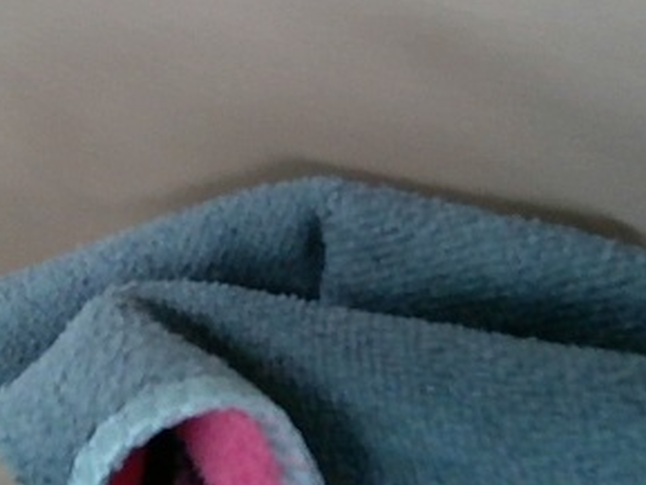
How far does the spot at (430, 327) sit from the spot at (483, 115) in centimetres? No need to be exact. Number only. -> 4
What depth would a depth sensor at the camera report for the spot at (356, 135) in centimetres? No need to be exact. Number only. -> 15
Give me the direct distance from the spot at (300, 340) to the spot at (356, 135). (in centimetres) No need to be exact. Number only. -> 4
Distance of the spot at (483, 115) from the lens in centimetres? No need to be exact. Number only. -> 15
